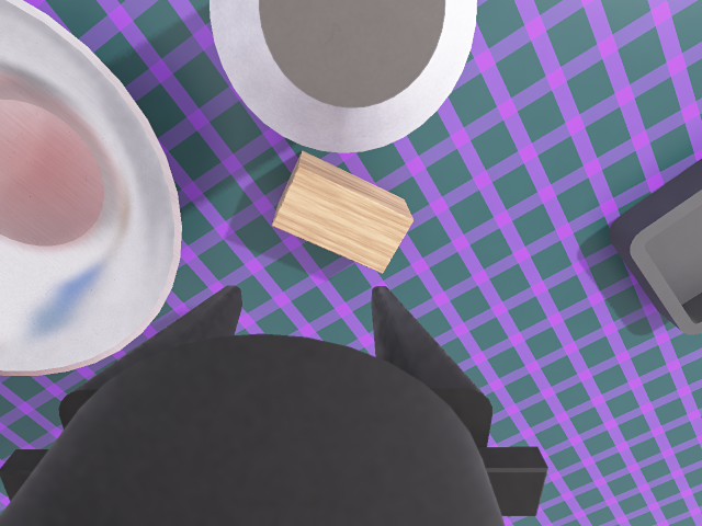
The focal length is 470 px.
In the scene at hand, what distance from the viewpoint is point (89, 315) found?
238 mm

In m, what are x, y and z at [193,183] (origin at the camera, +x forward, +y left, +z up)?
(0.237, 0.079, 0.040)

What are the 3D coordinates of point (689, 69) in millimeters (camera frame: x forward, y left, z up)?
(223, -160, 92)

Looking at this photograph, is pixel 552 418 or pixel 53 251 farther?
pixel 552 418

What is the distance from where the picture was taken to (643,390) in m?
0.309

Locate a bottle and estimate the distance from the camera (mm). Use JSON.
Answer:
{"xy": [343, 65], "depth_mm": 79}

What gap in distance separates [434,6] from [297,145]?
16.1 cm

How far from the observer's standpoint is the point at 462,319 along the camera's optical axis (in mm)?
279

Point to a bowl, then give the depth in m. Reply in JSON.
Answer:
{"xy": [76, 203], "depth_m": 0.234}

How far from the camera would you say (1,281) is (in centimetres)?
24.2

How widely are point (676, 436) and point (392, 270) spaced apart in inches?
9.62

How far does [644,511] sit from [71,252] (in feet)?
1.429

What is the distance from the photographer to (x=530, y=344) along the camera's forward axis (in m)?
0.289

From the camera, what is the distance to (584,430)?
0.322m

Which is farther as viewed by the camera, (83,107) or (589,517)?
(589,517)

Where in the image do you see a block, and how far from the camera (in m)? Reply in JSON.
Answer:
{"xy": [342, 213], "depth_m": 0.213}

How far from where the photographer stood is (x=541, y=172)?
242 millimetres

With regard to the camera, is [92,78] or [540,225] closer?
[92,78]

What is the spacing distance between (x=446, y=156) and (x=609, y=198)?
0.092 meters

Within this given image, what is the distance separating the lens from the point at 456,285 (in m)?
0.269
